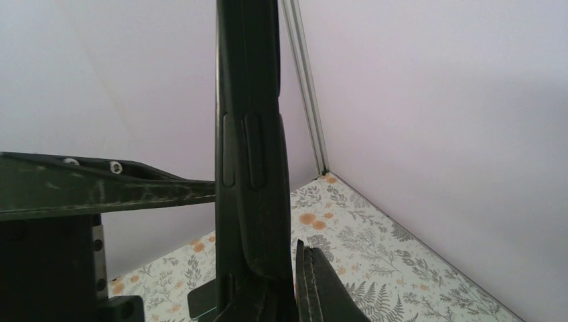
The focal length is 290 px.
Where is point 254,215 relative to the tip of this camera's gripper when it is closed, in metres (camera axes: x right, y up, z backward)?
(-0.009, 0.021, 0.026)

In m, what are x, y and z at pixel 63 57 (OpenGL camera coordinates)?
(-0.419, 0.201, -0.539)

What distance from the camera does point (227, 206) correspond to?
0.076 metres

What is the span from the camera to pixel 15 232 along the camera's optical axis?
0.101 m

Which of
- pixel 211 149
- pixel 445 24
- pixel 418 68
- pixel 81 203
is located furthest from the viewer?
pixel 211 149

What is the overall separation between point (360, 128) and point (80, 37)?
58.7 centimetres

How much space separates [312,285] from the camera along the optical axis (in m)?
0.069

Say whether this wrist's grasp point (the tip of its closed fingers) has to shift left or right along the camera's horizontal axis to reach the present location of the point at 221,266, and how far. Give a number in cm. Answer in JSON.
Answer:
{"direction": "left", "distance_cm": 1.9}

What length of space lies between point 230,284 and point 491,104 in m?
0.399

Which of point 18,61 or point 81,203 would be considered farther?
point 18,61

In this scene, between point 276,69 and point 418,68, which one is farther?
point 418,68

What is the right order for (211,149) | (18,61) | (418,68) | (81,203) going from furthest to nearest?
(211,149), (18,61), (418,68), (81,203)

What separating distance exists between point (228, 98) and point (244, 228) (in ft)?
0.101

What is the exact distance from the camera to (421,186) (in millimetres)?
535

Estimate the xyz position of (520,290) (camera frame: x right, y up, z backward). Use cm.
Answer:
(35.4, -19.2, -43.0)

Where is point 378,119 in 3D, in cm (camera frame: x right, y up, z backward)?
(18.5, 8.8, -56.8)

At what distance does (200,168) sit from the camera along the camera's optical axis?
74.9 centimetres

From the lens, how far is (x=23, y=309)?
10.2cm

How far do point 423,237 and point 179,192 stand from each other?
0.612 metres

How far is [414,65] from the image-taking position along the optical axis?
435 millimetres

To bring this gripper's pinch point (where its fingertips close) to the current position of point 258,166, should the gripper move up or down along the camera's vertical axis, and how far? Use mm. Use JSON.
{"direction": "up", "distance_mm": 33}

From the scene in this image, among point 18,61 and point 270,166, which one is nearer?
point 270,166

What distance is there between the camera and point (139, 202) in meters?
0.095

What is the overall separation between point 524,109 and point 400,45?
196 mm

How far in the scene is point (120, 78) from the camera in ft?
1.939

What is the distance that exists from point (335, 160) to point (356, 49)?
355mm

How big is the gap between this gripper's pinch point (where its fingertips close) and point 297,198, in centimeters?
71.2
